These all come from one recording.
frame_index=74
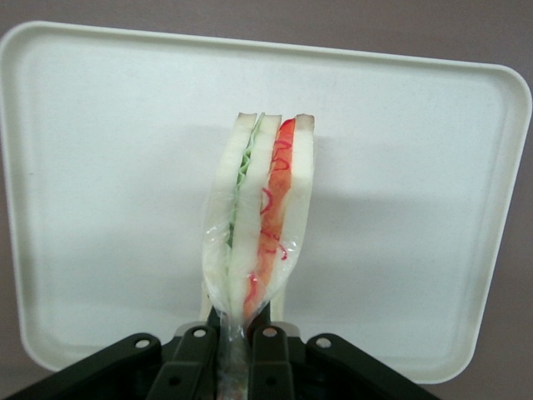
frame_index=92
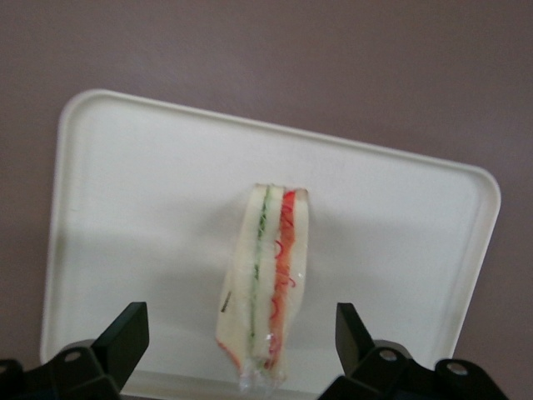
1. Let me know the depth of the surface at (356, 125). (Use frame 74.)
It's about 24.4cm away.
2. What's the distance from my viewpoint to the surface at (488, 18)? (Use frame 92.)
It's 26.7cm away.
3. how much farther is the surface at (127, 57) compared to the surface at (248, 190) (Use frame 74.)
By about 9.1cm.
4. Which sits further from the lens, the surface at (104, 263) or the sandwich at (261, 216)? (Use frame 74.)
Looks like the surface at (104, 263).
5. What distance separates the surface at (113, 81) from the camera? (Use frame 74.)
It's about 23.1cm away.
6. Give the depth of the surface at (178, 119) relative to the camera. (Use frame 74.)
That's 23.8cm.
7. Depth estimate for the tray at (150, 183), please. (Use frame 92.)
That's 27.3cm.
